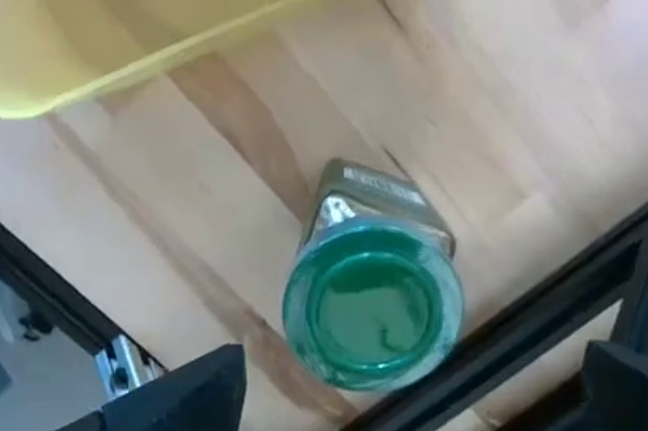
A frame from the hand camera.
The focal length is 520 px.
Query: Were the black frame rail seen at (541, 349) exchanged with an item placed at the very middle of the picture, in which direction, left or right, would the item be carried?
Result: right
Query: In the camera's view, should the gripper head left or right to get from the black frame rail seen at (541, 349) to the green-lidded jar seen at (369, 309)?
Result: left
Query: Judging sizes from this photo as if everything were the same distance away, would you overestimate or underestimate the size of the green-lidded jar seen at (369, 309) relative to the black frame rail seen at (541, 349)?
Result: overestimate
